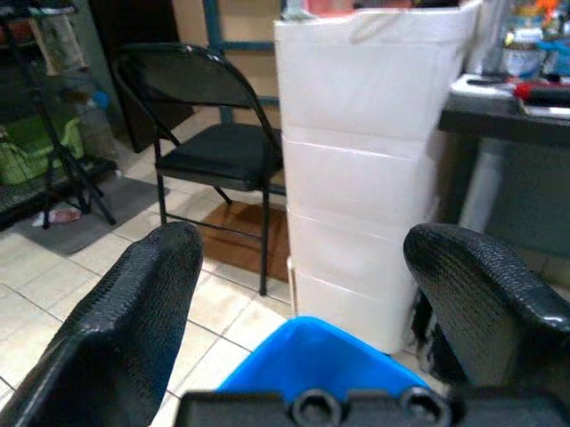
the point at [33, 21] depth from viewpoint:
129 centimeters.
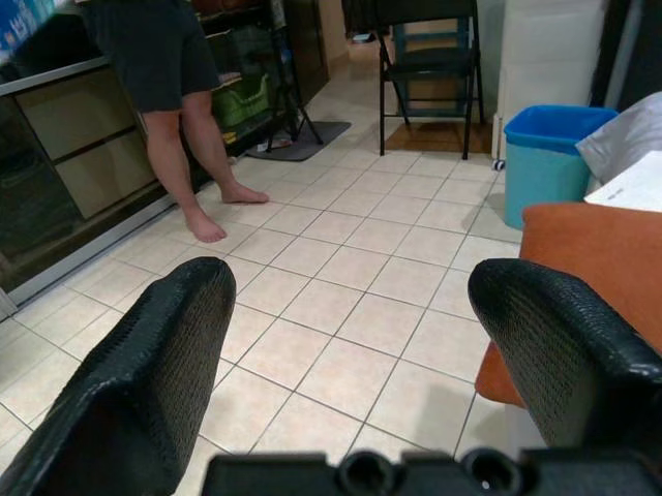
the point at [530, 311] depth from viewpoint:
8 centimeters.
